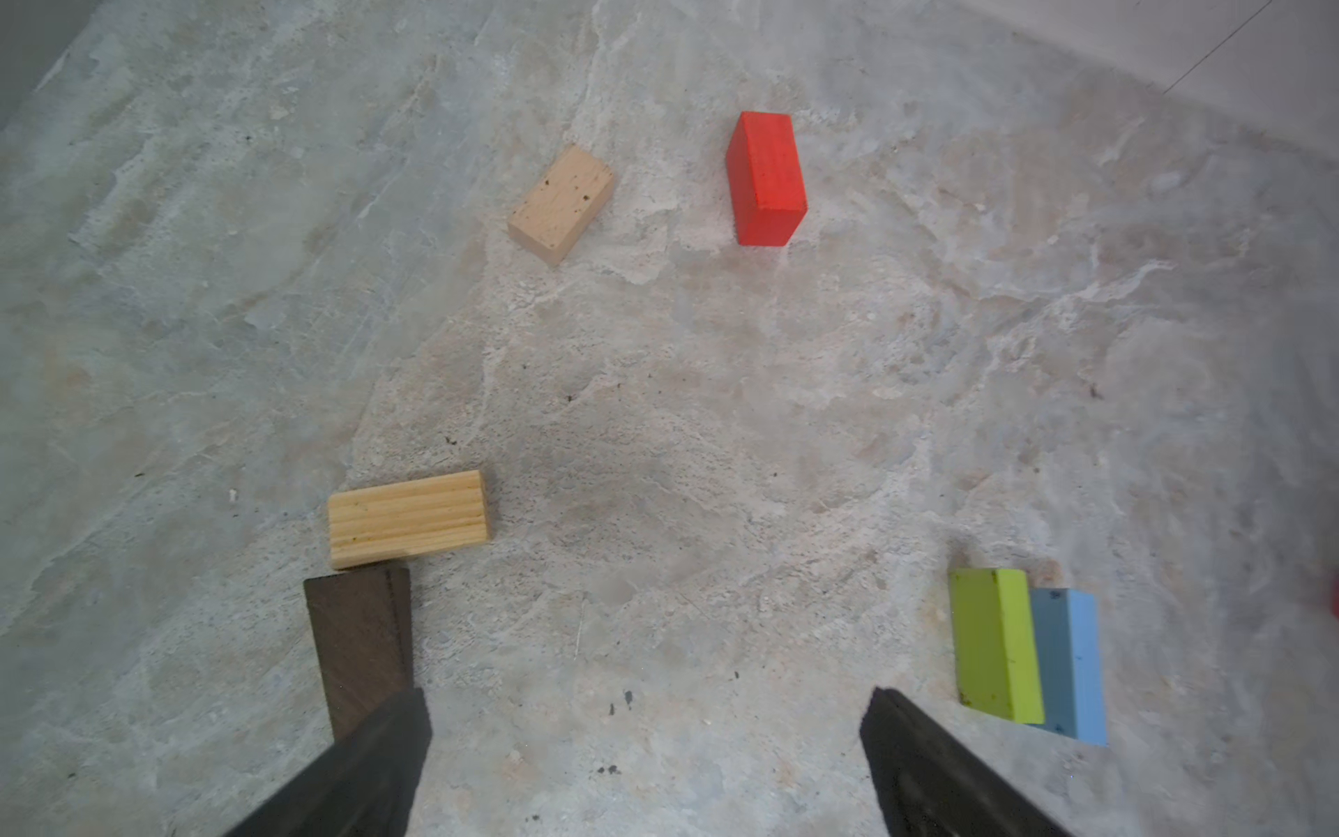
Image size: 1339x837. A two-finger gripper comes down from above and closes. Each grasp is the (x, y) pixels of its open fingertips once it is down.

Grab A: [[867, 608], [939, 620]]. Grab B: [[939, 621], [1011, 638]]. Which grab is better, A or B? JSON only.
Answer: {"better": "B", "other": "misses"}

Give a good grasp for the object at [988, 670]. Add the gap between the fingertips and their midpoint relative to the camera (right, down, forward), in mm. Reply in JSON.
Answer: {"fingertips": [[960, 734], [999, 557]], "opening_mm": 83, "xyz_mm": [162, 88, 228]}

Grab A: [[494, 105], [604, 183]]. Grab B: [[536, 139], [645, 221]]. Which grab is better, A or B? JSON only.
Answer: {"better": "B", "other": "finger_hits_object"}

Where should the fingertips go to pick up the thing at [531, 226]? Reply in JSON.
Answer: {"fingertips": [[525, 184], [604, 238]]}

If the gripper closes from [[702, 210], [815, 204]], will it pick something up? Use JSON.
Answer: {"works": true}

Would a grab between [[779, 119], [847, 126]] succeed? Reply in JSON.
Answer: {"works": false, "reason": "misses"}

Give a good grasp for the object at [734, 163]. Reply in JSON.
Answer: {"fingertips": [[695, 222], [815, 170]]}

